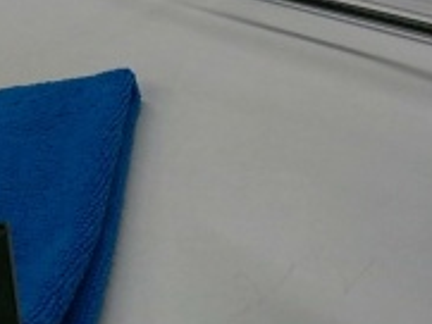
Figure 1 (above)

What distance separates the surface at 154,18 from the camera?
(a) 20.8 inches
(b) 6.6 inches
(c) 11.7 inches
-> (c)
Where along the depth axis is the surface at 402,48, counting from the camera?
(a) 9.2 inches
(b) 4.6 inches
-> (a)
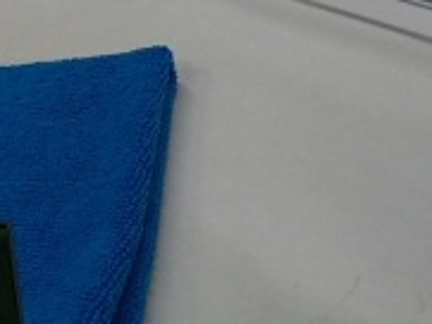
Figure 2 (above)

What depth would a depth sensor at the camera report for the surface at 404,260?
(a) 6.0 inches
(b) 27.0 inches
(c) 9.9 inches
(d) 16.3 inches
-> (a)
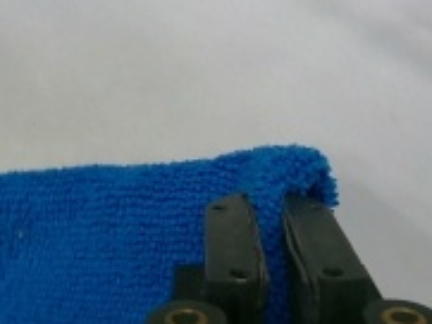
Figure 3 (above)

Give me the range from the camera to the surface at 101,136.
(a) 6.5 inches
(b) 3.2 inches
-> (a)
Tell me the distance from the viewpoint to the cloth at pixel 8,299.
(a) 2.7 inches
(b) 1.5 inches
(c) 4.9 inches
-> (c)
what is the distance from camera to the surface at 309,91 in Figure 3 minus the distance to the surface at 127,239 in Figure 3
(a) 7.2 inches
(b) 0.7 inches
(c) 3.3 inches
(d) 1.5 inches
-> (d)
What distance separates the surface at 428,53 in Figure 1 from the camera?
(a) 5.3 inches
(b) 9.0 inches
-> (b)
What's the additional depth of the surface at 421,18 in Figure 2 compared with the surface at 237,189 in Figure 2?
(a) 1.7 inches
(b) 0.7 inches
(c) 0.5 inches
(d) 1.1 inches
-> (a)
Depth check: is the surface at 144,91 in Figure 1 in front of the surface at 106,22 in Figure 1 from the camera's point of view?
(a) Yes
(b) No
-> (a)
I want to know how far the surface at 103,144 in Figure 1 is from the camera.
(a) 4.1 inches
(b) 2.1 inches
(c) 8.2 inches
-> (c)
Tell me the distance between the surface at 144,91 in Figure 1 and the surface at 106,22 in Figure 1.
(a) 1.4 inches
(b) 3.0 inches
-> (b)
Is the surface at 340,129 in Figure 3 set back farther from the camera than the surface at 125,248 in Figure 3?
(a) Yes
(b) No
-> (a)
